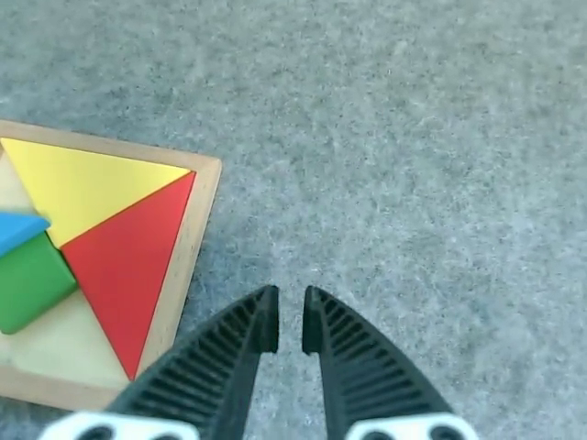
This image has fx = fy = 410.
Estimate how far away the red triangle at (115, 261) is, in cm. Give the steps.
Actual size ≈ 4.8 cm
Opposite edges: (63, 246), (164, 276)
Size in pixels = √((164 − 63)² + (276 − 246)²) = 105 px
Depth = focal length × actual size / size in pixels = 410 × 4.8 / 105 = 18.7 cm
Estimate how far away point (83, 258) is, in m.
0.18
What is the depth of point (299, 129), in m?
0.22
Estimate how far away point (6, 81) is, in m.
0.23
